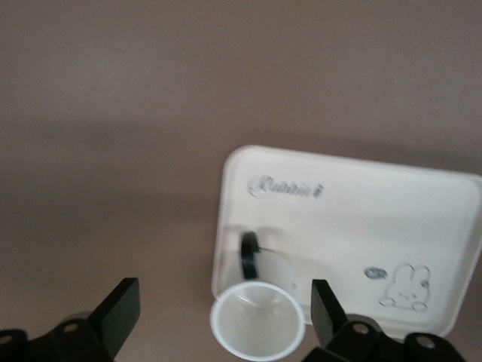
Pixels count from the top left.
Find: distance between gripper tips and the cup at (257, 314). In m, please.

0.210 m

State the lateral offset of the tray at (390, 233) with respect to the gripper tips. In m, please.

right 0.186 m

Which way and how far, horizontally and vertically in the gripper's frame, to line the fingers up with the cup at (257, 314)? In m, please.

right 0.027 m, then down 0.111 m

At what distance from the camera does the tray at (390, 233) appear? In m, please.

0.348 m

